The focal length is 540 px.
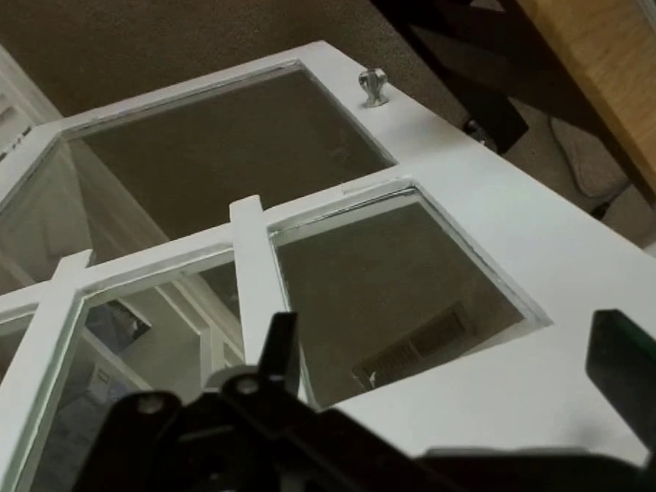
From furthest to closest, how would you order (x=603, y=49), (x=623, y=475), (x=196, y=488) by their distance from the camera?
1. (x=603, y=49)
2. (x=196, y=488)
3. (x=623, y=475)

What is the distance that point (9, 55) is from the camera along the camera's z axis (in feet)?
3.056

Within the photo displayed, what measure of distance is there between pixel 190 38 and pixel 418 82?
43.9cm

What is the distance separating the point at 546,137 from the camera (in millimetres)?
1185

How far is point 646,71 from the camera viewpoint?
38.0 cm

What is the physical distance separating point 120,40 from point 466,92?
0.602 m

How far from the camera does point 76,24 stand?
0.928 m

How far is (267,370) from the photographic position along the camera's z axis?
125 millimetres

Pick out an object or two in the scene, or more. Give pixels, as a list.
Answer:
- clear knob (374, 87)

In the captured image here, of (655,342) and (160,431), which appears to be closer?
(160,431)

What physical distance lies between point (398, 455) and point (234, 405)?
3.7 centimetres

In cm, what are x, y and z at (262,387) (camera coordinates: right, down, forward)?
(-1.4, 3.0, 11.4)

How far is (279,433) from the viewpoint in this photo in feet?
0.308

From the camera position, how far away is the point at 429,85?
108.8cm

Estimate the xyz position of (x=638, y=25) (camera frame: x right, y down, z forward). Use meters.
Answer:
(0.210, -0.149, 0.363)

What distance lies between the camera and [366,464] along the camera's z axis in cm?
8.4

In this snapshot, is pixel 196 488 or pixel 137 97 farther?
pixel 137 97
